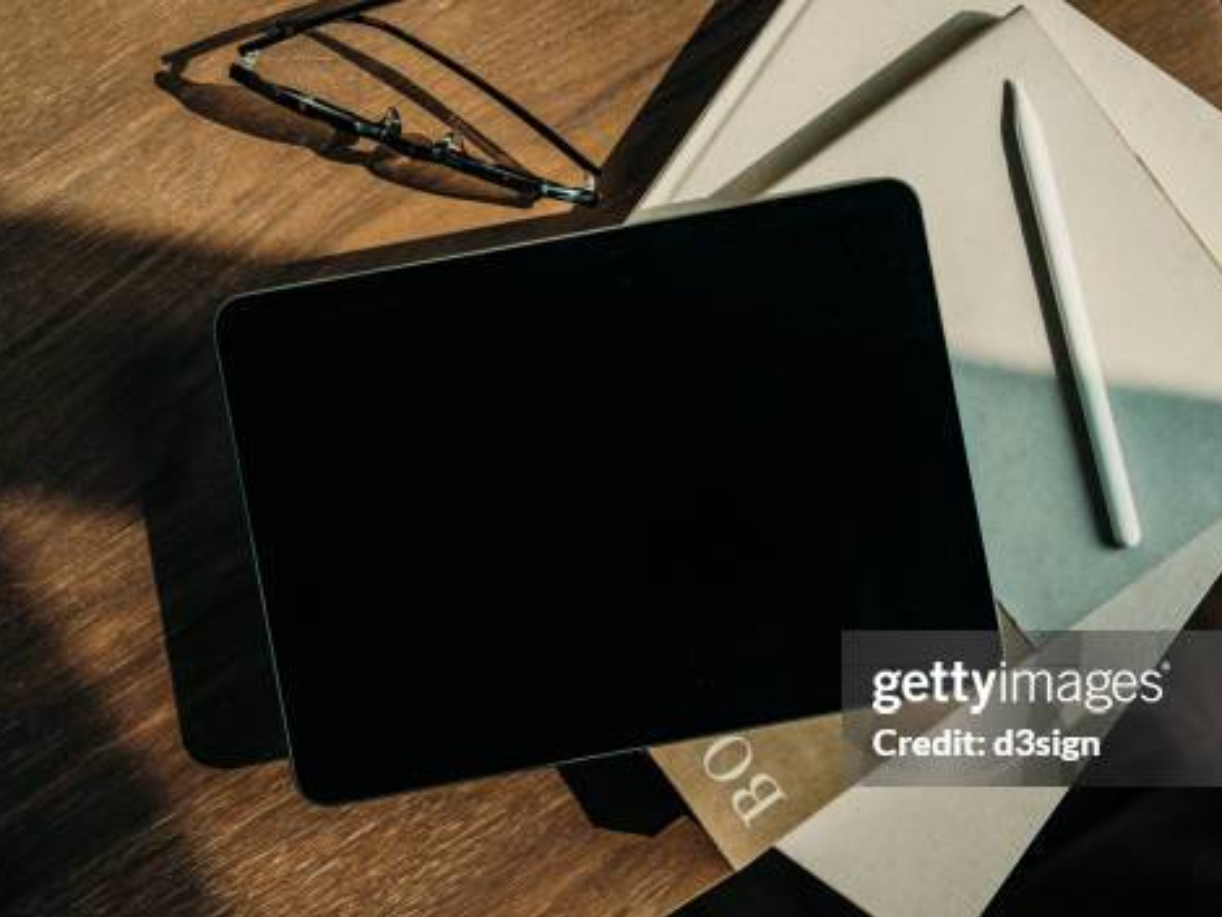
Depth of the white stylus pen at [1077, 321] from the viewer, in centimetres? 60.1
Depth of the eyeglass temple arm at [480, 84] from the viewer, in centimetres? 61.3
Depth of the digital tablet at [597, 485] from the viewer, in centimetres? 56.5
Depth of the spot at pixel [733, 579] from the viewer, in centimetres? 56.4
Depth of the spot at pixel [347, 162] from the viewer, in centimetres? 61.5
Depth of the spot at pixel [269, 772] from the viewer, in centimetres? 61.0
